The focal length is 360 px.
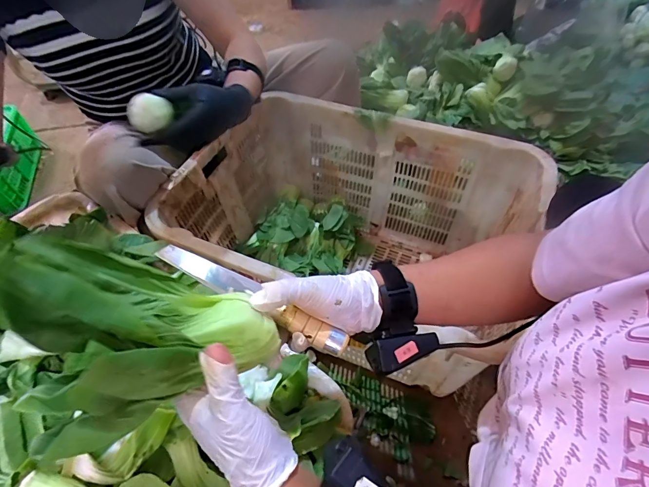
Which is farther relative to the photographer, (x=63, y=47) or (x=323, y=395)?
(x=63, y=47)

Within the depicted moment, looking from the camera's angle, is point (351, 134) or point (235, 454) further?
point (351, 134)

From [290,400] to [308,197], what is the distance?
2.355 ft

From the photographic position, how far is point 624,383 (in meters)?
0.211

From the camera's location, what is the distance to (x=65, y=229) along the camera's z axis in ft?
1.765

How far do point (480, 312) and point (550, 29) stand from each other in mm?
1606

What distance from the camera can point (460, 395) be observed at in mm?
769

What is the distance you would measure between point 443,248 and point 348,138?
1.304ft

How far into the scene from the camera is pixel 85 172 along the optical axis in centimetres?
56.5

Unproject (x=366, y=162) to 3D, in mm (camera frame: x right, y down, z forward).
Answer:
(106, -204, 907)

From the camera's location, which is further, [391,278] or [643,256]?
[391,278]

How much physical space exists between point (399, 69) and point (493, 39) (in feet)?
0.899

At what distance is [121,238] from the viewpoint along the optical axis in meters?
0.561

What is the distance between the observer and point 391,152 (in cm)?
84.5

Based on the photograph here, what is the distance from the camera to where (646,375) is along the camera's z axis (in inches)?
7.99

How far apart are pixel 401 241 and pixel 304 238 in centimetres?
27.2

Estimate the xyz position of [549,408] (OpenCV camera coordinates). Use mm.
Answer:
(158, 116, 253)

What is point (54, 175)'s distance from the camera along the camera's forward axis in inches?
48.49

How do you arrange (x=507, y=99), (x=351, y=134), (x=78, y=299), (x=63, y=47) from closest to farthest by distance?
(x=78, y=299) < (x=63, y=47) < (x=351, y=134) < (x=507, y=99)

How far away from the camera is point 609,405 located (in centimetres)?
21.6

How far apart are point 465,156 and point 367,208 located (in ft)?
1.039

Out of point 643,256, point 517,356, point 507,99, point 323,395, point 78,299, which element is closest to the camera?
point 78,299

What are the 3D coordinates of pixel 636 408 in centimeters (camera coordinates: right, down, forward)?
(17.5, 9.3, 20.2)
